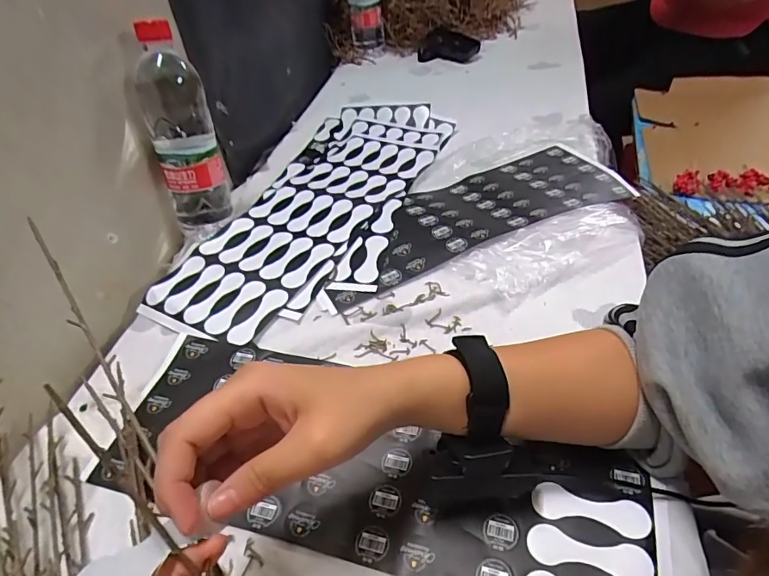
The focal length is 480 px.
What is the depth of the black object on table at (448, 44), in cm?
97.0
